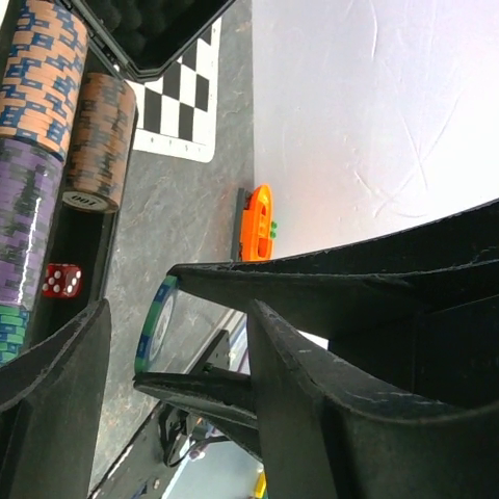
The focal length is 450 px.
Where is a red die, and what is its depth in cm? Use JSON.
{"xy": [61, 285], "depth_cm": 24.6}
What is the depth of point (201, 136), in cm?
51.3
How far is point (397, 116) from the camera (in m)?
0.62
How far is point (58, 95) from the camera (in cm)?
19.8
